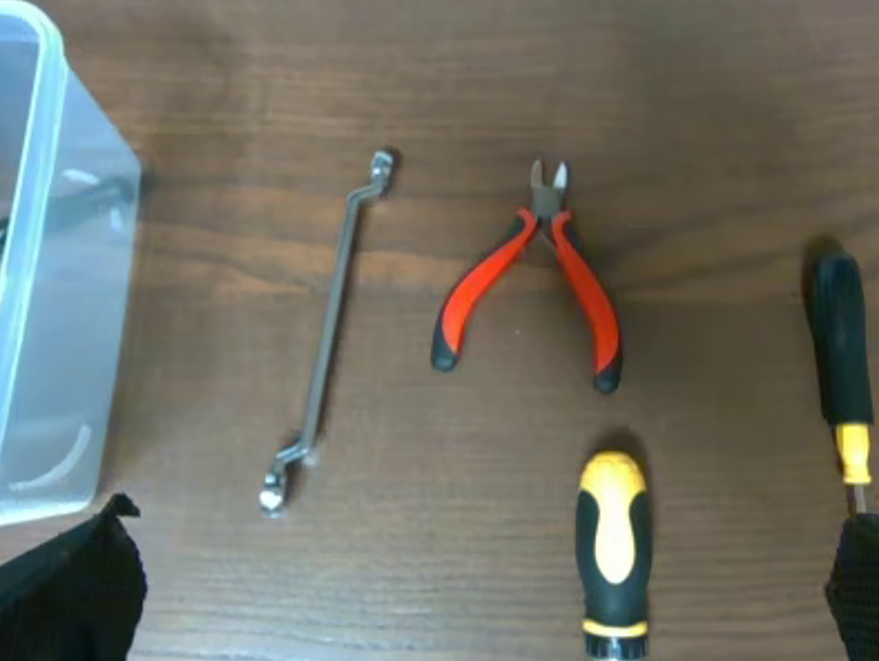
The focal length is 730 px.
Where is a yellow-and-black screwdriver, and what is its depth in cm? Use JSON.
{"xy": [612, 503], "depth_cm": 27.4}
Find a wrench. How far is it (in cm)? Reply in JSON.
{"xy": [295, 454], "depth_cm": 30.2}
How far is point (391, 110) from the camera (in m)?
0.350
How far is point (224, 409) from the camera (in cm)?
31.2
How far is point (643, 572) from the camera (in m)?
0.272
